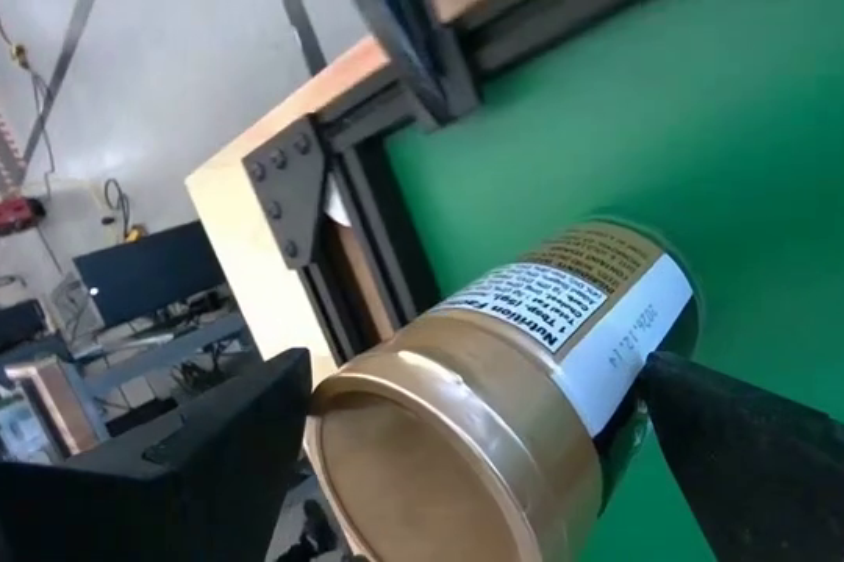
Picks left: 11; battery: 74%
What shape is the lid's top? Round
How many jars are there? One jar
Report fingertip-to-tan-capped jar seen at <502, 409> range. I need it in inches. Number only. 1.0
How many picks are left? 11 picks
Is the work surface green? Yes, it is.
